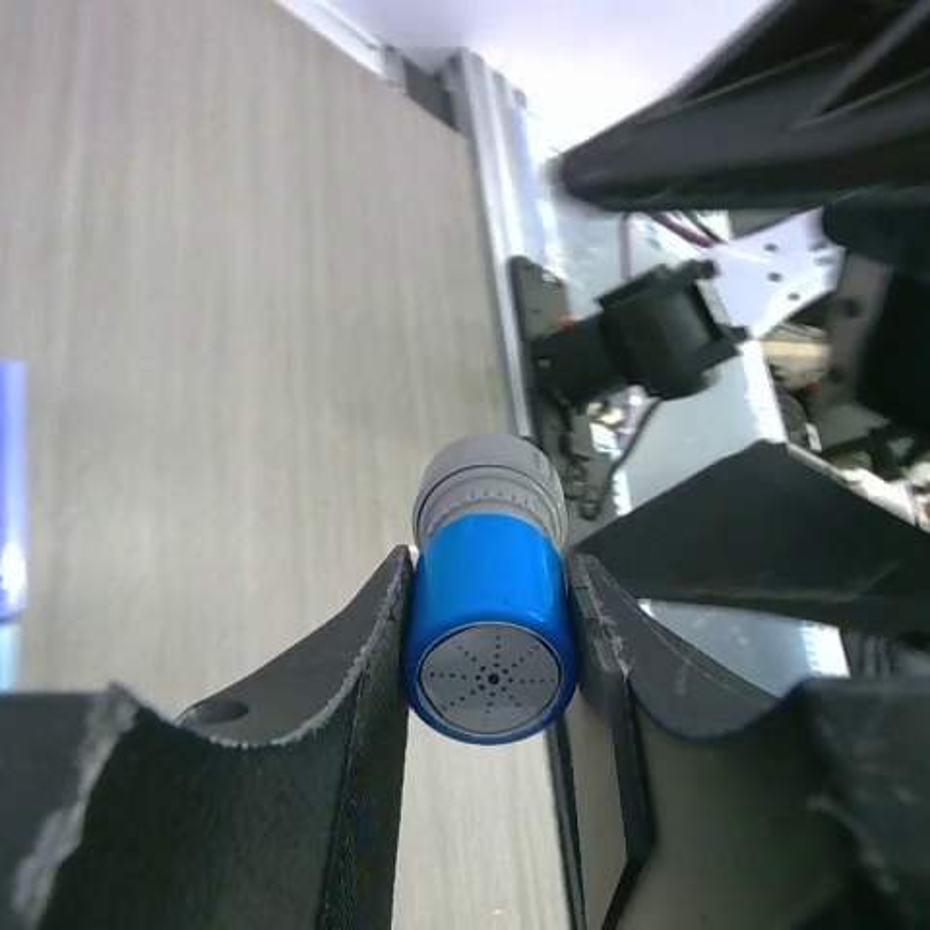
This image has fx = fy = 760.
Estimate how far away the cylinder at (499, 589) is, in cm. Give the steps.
Real span: about 2.4 cm
Endpoints: (415, 589), (564, 589)
Span in pixels = 564 - 415 = 149 px
Distance = focal length * real span / span in pixels = 760 * 2.4 / 149 = 12.2 cm
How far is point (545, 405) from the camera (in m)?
0.564
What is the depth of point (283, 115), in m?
0.456
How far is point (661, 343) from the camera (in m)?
0.497
